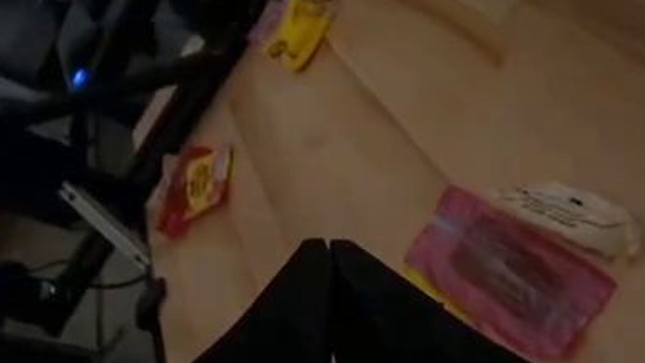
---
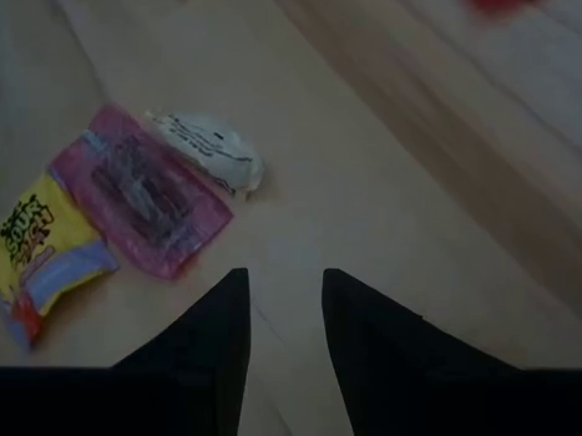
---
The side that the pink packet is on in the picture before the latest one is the right.
